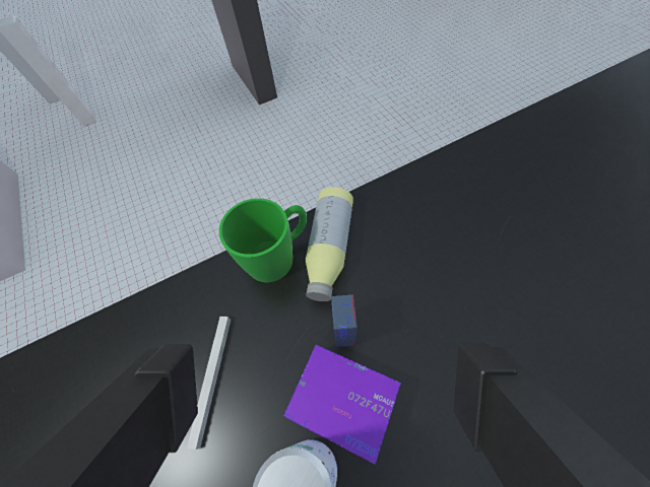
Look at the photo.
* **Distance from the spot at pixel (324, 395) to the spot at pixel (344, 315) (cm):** 8.5
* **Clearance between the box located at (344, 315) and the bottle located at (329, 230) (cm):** 1.8
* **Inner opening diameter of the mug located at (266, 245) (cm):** 7.1
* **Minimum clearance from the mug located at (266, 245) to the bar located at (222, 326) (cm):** 5.7
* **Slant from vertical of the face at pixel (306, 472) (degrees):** 90
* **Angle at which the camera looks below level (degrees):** 61
